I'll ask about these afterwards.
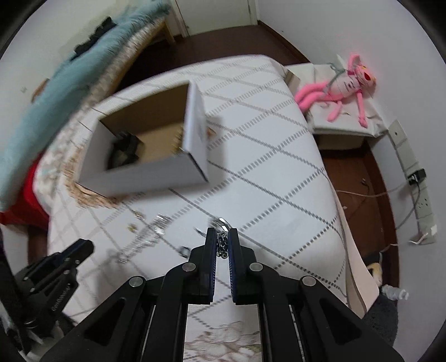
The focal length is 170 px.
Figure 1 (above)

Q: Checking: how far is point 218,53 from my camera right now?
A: Point 218,53 sits about 44.5 inches away.
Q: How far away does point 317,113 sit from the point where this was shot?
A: 19.9 inches, roughly.
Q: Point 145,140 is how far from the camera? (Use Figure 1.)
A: That's 10.3 inches.
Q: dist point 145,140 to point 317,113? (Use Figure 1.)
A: approx 22.2 inches
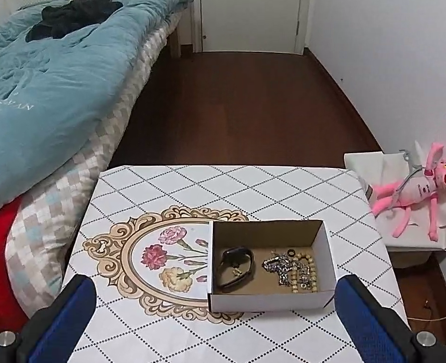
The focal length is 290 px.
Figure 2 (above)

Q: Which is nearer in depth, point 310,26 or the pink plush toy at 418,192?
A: The pink plush toy at 418,192.
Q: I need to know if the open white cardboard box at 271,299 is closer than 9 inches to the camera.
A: no
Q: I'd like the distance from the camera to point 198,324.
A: Roughly 15.3 inches.
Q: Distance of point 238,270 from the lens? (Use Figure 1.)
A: I'd say 3.0 inches.
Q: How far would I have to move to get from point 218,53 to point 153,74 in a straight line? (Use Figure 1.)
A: My estimate is 23.6 inches.
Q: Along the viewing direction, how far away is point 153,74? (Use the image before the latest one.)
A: Depth: 46.6 inches.
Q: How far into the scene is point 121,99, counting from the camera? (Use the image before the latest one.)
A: 13.5 inches from the camera.
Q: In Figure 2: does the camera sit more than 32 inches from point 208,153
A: yes
